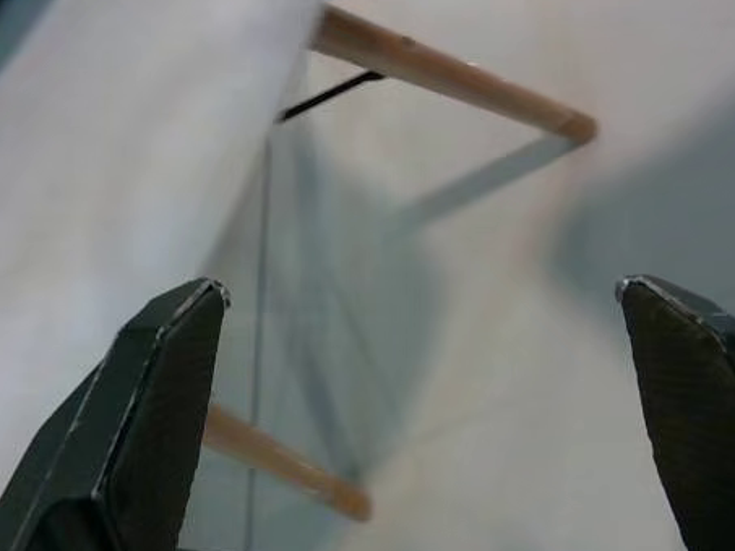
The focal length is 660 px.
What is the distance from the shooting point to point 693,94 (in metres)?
0.501

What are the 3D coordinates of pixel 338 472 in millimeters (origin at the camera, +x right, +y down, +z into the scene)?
(-25, 175, 601)

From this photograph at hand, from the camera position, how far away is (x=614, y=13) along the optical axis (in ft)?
1.816

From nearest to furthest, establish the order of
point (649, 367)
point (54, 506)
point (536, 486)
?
1. point (54, 506)
2. point (649, 367)
3. point (536, 486)

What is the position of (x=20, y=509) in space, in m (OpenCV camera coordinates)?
(-0.034, 0.023, 0.066)

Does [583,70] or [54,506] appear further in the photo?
[583,70]

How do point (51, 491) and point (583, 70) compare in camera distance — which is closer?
point (51, 491)

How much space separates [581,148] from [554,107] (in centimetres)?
4.6

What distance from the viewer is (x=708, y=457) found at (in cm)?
8.3

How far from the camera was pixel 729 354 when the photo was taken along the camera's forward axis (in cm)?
8.0

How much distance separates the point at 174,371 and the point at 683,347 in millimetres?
68

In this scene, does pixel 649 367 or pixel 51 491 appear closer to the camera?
pixel 51 491

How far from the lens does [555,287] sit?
1.718ft

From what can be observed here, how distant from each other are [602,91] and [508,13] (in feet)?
0.441

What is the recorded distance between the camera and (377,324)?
61.5 cm

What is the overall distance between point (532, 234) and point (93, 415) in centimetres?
50.4

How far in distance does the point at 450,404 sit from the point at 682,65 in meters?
0.331

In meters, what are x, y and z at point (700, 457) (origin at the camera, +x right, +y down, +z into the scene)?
(0.043, 0.023, 0.085)

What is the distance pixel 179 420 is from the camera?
0.290 ft

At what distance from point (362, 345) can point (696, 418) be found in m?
0.539

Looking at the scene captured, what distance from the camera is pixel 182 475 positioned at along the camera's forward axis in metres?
0.089

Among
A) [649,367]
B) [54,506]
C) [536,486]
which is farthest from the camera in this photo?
[536,486]

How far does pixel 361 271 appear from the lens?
0.643 metres
